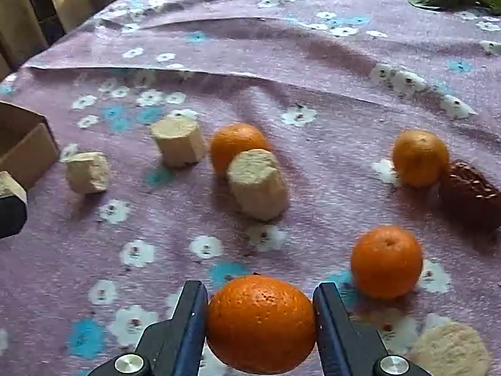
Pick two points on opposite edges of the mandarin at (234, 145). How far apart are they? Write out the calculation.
True span ≈ 3.3 cm
Edge pixels: (211, 158), (260, 131)
Apparent span = √((260 - 211)² + (158 - 131)²) = 56 px
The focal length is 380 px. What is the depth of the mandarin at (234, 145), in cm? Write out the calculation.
Depth = focal length × true span / apparent span = 380 × 3.3 / 56 = 22.4 cm
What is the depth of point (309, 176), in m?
0.225
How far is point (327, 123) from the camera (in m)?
0.254
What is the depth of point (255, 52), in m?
0.344
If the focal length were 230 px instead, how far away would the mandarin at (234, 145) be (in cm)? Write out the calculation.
Depth = focal length × true span / apparent span = 230 × 3.3 / 56 = 13.6 cm
